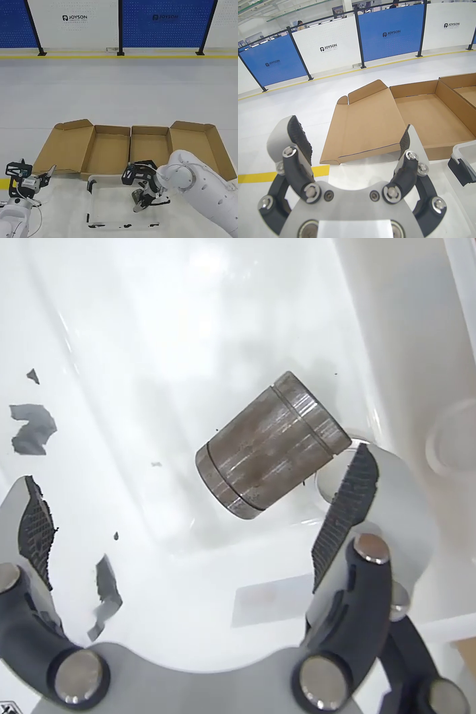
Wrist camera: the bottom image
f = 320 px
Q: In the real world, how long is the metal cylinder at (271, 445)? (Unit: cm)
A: roughly 7.0 cm
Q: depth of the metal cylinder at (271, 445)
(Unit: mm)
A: roughly 158 mm
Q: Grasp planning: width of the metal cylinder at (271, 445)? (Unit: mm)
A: roughly 48 mm
